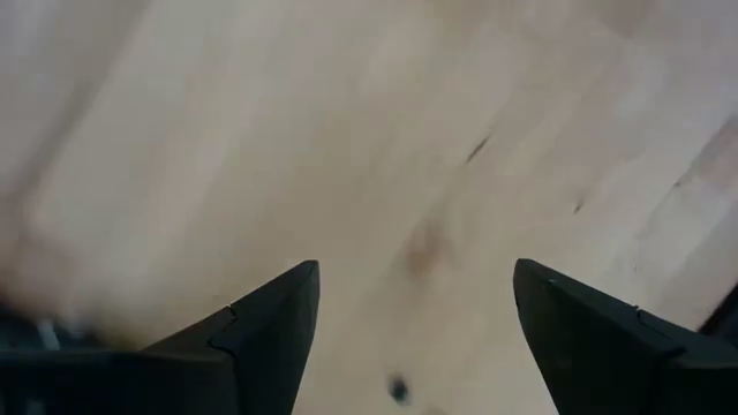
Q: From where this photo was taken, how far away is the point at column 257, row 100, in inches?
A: around 10.1 inches
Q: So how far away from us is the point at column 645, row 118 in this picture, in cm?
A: around 26.9 centimetres
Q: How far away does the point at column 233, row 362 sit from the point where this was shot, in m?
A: around 0.063 metres
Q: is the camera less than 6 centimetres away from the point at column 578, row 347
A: no
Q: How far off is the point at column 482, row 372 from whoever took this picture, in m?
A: around 0.288 metres
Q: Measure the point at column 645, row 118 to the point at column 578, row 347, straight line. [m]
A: around 0.269 metres
